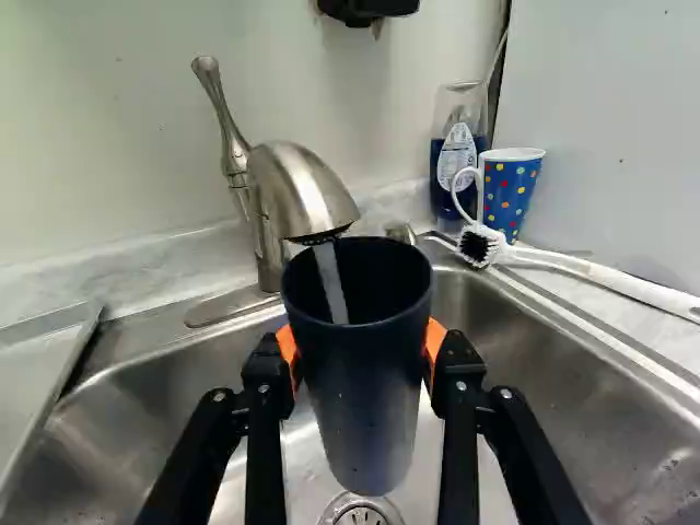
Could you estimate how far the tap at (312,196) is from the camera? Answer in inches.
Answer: It's roughly 5.6 in from the lens.
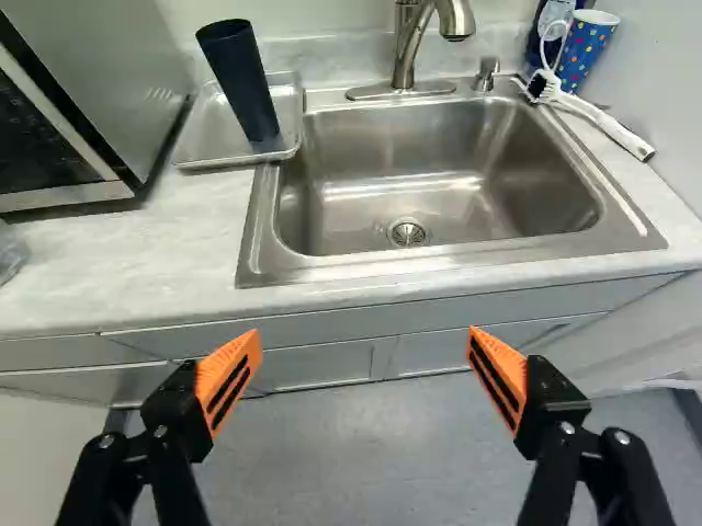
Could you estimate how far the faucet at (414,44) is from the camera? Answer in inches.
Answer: It's roughly 19.8 in from the lens.
